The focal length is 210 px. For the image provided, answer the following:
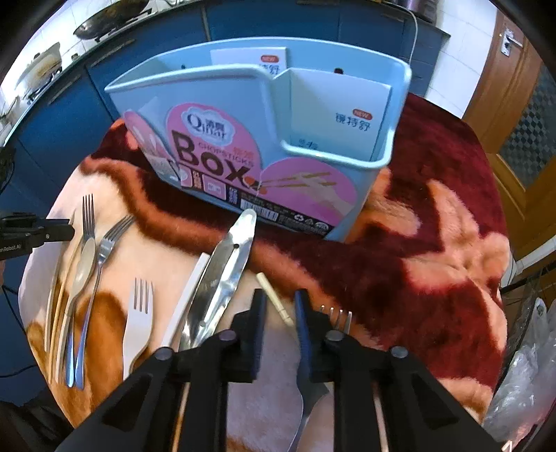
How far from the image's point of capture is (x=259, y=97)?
0.063m

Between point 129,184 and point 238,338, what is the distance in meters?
0.195

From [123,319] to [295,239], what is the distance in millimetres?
142

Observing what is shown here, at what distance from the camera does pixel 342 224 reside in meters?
0.123

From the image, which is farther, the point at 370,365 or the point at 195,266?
the point at 195,266

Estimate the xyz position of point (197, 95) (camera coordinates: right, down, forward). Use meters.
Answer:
(-0.034, -0.061, 0.069)

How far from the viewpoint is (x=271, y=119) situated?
0.234ft

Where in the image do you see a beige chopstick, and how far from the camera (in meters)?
(273, 297), 0.124 meters

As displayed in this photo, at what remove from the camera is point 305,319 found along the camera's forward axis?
91 mm

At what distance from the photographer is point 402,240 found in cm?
15.0

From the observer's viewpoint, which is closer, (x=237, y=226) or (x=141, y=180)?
(x=237, y=226)

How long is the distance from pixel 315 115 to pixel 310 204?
0.199ft

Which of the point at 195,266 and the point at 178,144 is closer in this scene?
the point at 178,144

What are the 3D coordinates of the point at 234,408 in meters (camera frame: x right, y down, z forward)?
(-0.027, 0.099, 0.096)

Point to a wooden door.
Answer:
(518, 113)

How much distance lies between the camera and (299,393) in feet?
0.325

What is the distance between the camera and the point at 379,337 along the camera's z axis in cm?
10.9

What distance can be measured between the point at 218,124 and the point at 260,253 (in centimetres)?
8.3

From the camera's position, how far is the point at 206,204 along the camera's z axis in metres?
0.157

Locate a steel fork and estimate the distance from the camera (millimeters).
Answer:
(336, 316), 116 millimeters
